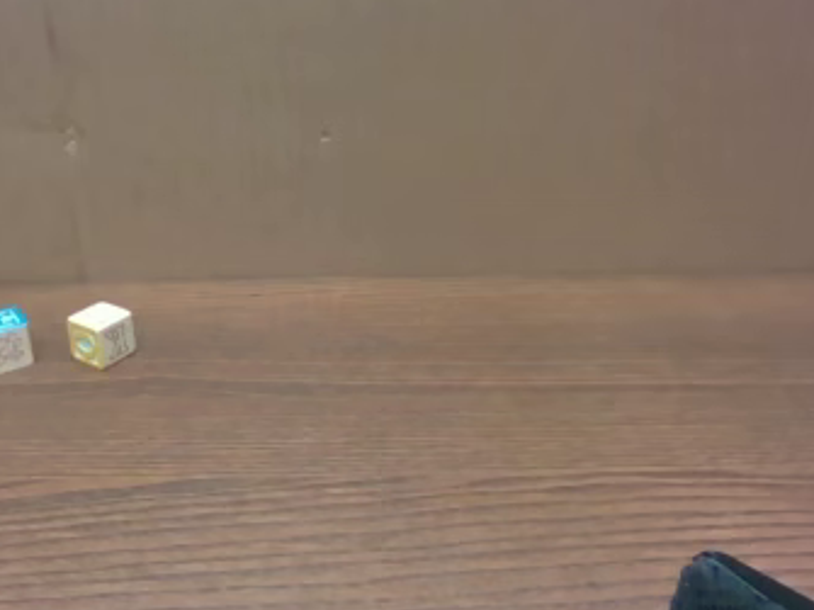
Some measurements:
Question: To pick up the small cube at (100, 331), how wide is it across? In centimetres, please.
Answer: 4.0 centimetres

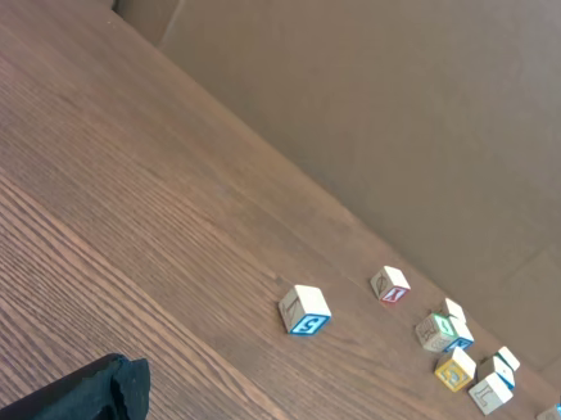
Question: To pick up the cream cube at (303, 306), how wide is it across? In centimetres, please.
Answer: 3.8 centimetres

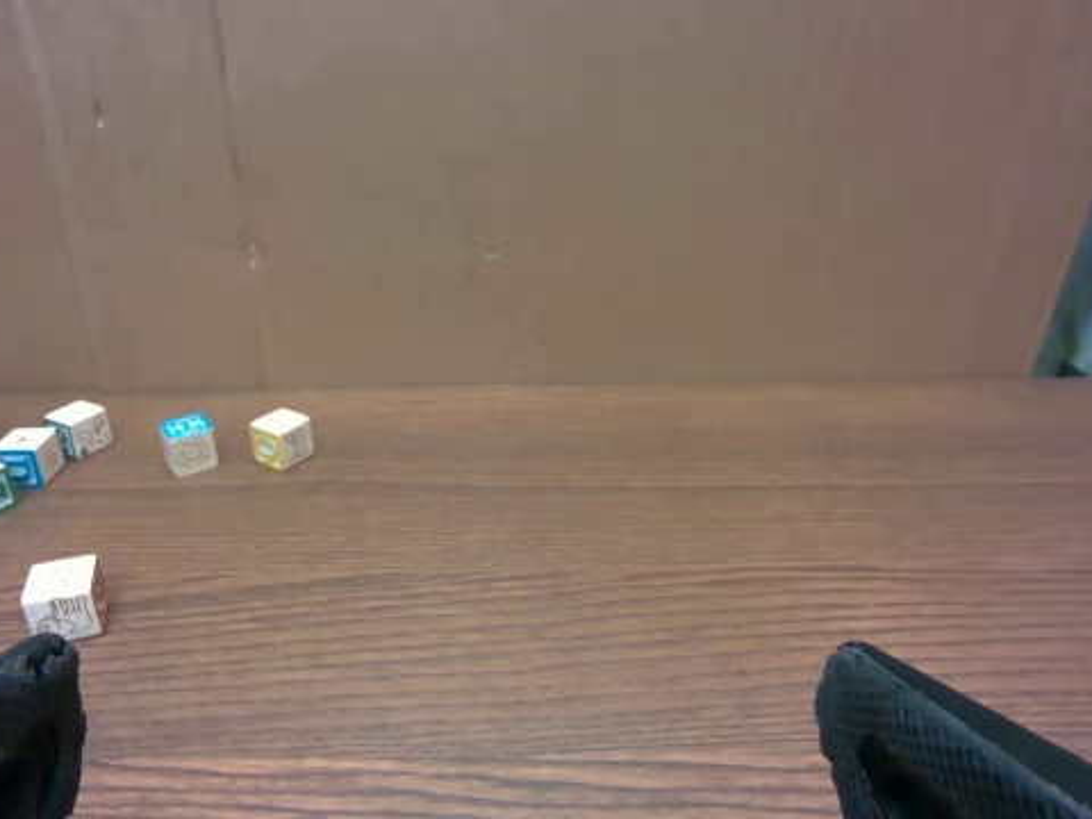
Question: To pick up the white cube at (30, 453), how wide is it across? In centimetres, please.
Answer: 4.1 centimetres

